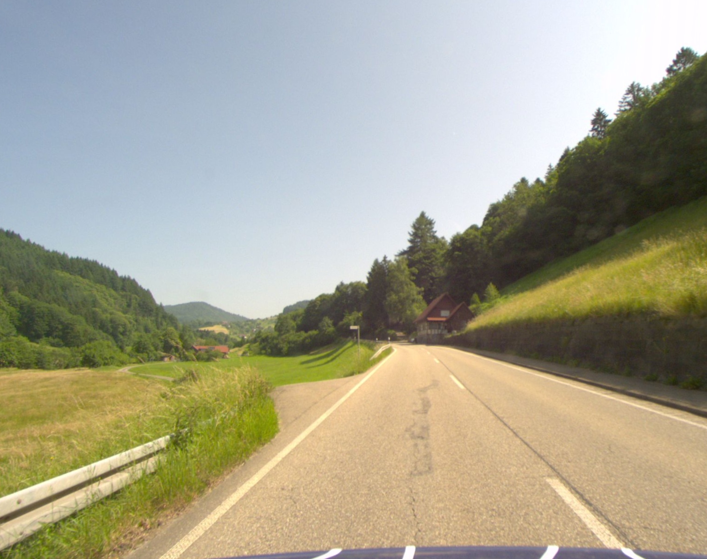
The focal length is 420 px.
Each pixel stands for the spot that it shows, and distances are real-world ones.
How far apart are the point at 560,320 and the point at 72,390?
80.4 meters

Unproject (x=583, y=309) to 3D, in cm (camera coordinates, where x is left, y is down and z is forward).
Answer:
(-939, 118, 1593)

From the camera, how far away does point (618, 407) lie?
26.8ft

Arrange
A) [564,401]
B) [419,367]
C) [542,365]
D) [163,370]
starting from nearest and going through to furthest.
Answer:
[163,370] < [564,401] < [542,365] < [419,367]

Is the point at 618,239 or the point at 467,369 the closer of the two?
the point at 467,369

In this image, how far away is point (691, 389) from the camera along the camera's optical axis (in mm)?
8597

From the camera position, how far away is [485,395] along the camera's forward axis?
1074 centimetres

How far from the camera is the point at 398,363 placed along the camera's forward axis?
2402 centimetres

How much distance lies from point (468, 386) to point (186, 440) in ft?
31.1

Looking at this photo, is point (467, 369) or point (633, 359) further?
point (467, 369)

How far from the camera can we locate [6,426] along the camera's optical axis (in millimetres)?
47947

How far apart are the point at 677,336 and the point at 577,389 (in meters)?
2.87

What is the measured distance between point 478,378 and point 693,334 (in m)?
6.97

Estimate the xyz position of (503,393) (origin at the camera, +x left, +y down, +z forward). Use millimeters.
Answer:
(-4153, 3108, 10802)

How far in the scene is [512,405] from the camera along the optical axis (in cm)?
895

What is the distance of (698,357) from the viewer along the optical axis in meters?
8.92

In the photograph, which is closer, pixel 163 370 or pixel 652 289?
pixel 163 370

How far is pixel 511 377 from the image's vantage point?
1471 cm

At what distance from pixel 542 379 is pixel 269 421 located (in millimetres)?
10089

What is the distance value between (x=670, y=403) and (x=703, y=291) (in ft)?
12.1

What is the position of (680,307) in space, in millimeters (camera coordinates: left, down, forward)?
(-8680, 676, 10041)

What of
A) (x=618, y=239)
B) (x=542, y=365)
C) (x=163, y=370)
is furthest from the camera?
(x=618, y=239)

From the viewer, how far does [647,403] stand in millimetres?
8191
